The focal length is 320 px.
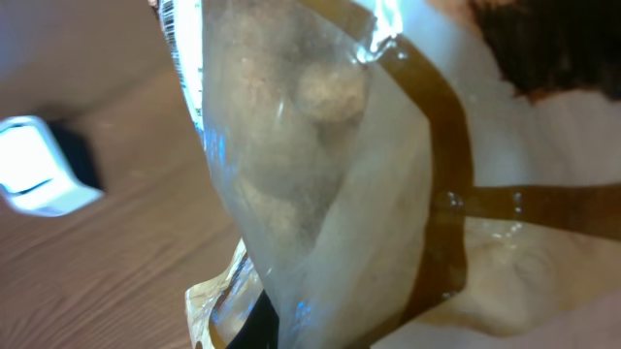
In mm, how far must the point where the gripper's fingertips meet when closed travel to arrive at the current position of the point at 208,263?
354

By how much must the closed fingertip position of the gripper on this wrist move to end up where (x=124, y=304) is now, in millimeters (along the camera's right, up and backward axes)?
(-252, -147, -336)

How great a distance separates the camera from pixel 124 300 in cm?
43.1

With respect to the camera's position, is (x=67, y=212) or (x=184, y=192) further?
(x=67, y=212)

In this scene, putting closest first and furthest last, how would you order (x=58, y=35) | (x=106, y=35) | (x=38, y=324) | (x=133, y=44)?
(x=58, y=35)
(x=106, y=35)
(x=133, y=44)
(x=38, y=324)

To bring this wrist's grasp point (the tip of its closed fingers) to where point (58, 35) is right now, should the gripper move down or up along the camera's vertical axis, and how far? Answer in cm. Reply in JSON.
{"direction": "up", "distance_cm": 19.9}

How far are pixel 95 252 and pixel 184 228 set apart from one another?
5.83 inches

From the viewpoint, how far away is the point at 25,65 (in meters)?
0.389

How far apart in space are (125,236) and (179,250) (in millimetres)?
89

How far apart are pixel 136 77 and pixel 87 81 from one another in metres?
0.064

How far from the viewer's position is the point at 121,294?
0.433 meters

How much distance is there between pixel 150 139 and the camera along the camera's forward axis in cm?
45.9

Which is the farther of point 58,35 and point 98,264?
point 98,264

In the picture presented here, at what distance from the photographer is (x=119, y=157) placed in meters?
0.466

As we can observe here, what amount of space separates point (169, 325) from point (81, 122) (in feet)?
1.115

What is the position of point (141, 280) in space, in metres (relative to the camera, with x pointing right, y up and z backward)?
(-0.229, -0.148, -0.430)

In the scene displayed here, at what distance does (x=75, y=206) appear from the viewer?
1.496ft

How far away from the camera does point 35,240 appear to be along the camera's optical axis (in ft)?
1.567

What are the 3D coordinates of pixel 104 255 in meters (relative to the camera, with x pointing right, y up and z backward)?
(-0.292, -0.118, -0.448)

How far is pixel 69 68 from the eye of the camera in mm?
418

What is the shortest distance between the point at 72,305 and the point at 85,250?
7.9 cm

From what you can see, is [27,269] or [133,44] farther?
[27,269]

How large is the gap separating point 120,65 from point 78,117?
0.407 feet

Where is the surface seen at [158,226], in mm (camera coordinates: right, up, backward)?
(-207, -74, -436)

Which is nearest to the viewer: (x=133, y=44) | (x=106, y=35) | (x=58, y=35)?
(x=58, y=35)

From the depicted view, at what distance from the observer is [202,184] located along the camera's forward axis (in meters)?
0.431
